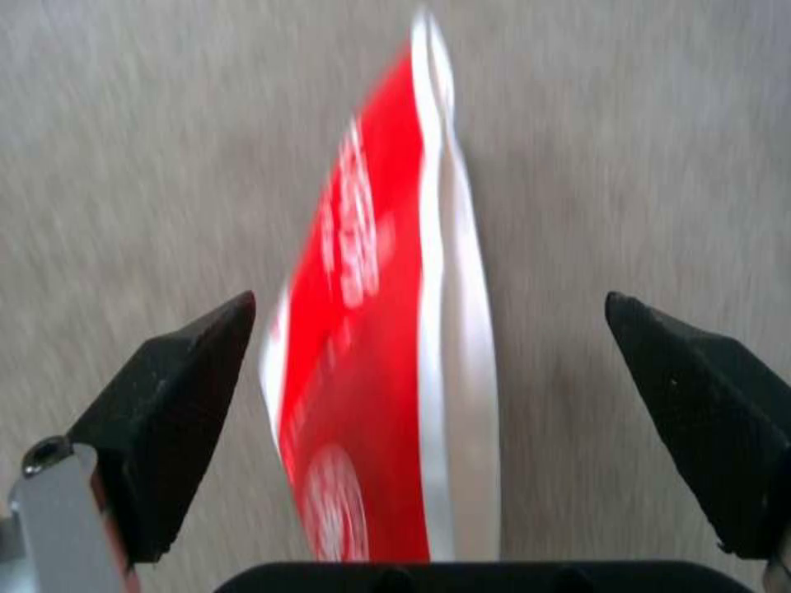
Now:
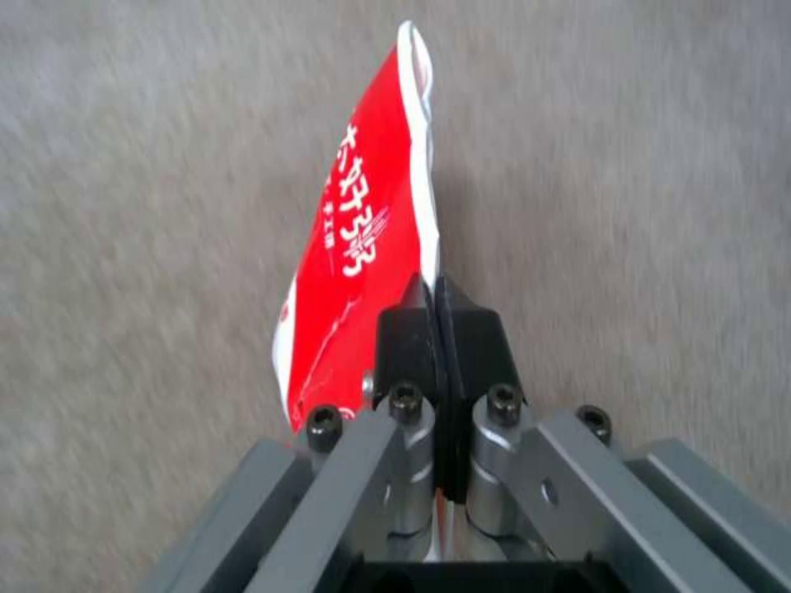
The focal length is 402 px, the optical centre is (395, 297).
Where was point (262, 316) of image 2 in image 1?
[220, 296]
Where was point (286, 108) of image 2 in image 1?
[248, 56]
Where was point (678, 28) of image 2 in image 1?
out of view
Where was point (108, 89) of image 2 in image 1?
[42, 32]
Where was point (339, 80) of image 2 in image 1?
[308, 23]
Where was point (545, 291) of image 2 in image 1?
[534, 264]
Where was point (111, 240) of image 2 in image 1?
[48, 210]
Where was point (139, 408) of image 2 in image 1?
[81, 403]
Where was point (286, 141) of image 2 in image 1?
[248, 94]
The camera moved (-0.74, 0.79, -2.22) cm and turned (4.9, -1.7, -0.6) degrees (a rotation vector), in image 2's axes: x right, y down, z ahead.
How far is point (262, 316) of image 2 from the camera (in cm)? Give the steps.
In image 1: (220, 296)
Lens distortion: small
Without the rotation = (220, 296) rotated by (-4.9, 1.7, 0.6) degrees = (233, 328)
Disparity in x = 233 − 262 = -29 px
Pixels from centre = 233 − 395 = -162 px
Depth = (focal length × move right − pixels from centre × move ahead) / disparity = (402 × (-0.74) − (-162) × (-2.22)) / (-29) = (-297.48 − 359.64) / (-29) = -657.12 / (-29) = 22.7 cm
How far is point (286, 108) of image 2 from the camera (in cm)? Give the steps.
In image 1: (248, 56)
Lens distortion: small, but non-square pixels can throw off triangulation
Estimated depth ≈ 30.8 cm
